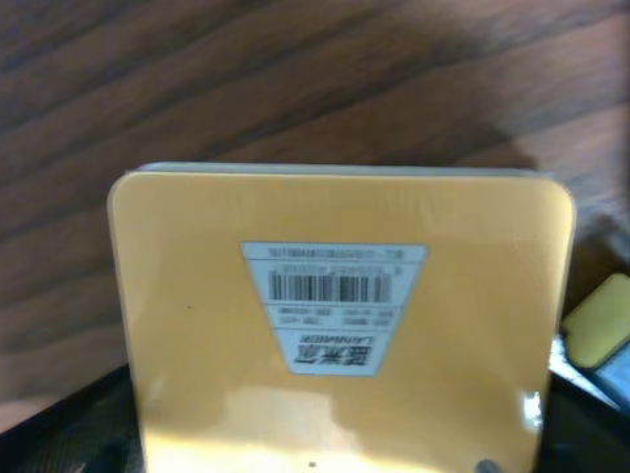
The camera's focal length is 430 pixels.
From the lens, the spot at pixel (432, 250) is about 7 centimeters away.
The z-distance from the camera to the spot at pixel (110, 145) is 8 centimeters.
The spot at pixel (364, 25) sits 7 centimeters from the camera.
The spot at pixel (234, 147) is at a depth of 8 centimeters.
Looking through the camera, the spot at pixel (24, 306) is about 10 centimeters away.
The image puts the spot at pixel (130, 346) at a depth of 8 centimeters.
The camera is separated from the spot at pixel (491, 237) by 6 centimeters.
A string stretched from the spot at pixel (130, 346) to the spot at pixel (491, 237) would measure 6 centimeters.
